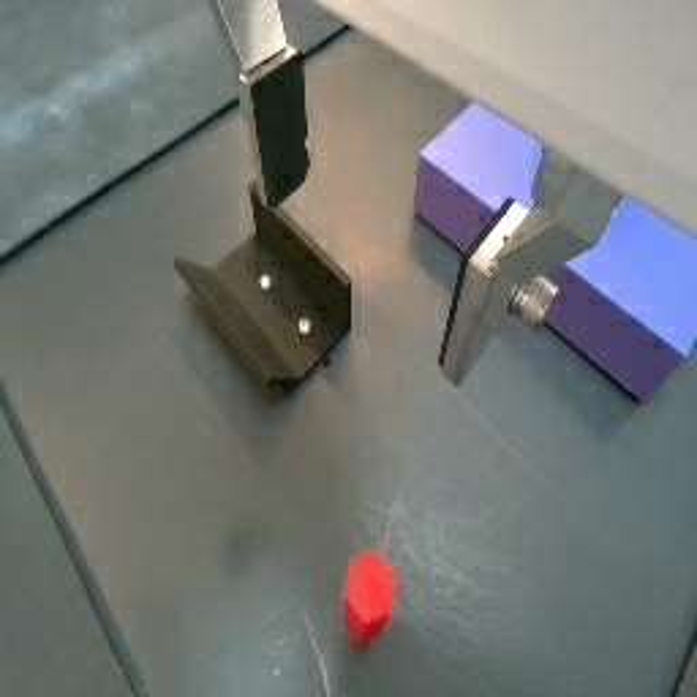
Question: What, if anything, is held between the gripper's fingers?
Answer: The gripper is not holding anything between its fingers.

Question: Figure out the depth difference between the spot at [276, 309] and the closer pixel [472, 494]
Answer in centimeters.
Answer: The spot at [276, 309] is farther by 6 cm.

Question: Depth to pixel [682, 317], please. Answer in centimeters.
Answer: That's 30 cm.

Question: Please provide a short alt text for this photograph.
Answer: A robotic gripper is open above a dark surface with a red hexagonal piece, a dark angled bracket and a purple block.

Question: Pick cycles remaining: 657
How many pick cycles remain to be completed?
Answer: There are 657 pick cycles remaining.

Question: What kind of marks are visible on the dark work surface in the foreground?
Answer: Fine, pale scratches

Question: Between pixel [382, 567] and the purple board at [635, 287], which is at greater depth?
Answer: The more distant is the purple board at [635, 287].

